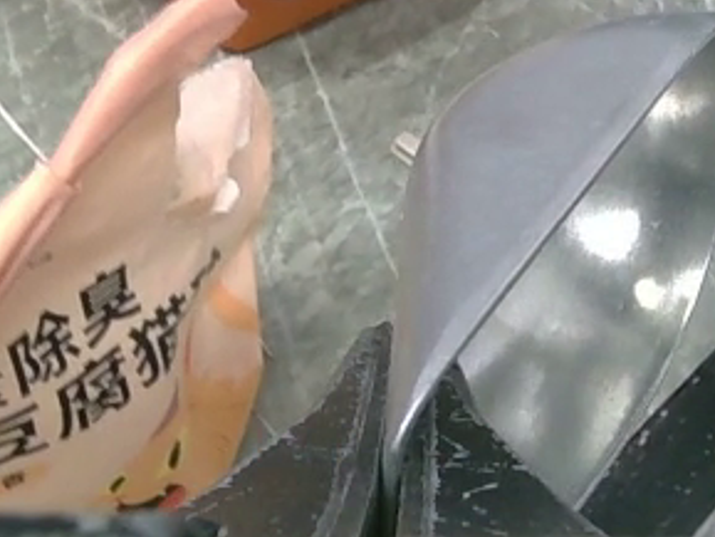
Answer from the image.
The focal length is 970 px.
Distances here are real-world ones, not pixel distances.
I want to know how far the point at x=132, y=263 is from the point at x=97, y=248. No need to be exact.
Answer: about 2 centimeters
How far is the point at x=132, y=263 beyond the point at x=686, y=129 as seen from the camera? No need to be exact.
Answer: about 14 centimeters
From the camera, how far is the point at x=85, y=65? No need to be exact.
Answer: about 62 centimeters
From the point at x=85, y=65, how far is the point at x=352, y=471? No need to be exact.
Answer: about 57 centimeters
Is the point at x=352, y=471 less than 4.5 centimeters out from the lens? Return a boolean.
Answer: false
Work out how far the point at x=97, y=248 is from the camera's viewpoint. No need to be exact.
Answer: about 30 centimeters
